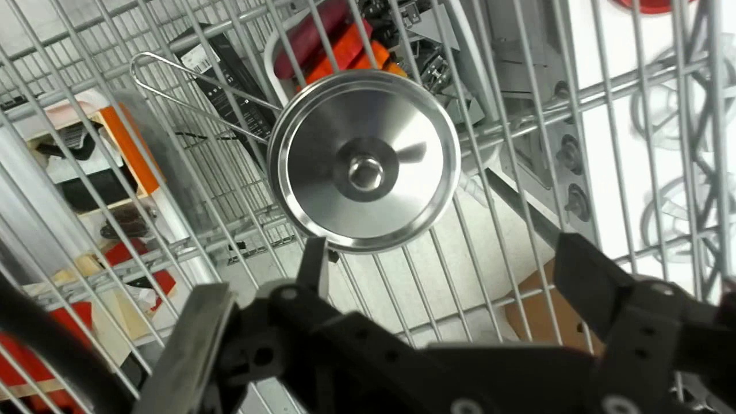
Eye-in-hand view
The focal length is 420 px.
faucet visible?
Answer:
no
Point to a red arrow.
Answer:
no red arrow in this image
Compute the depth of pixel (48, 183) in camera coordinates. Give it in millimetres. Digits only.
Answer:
611
